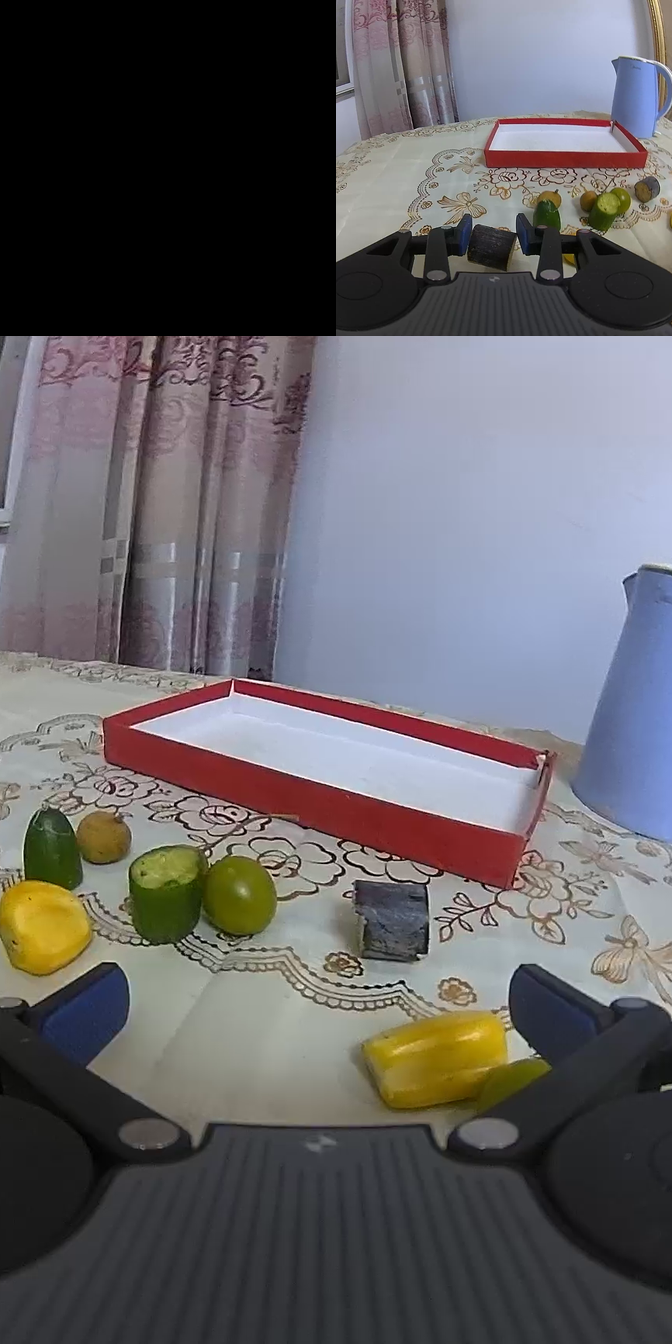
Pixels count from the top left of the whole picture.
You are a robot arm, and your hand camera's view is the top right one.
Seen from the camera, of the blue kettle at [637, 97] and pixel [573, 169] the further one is the blue kettle at [637, 97].
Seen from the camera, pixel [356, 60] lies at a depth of five hundred seventy-three millimetres.
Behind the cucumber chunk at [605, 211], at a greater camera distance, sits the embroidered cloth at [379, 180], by one hundred thirty-six millimetres.
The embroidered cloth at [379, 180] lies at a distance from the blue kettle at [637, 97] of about six hundred sixty-three millimetres.
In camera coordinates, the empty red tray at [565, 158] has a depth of three hundred seventeen millimetres.
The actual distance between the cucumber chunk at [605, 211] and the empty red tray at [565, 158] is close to one hundred forty-one millimetres.
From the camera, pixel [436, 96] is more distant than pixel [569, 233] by eight hundred seven millimetres.
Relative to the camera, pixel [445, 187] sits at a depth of three hundred millimetres.
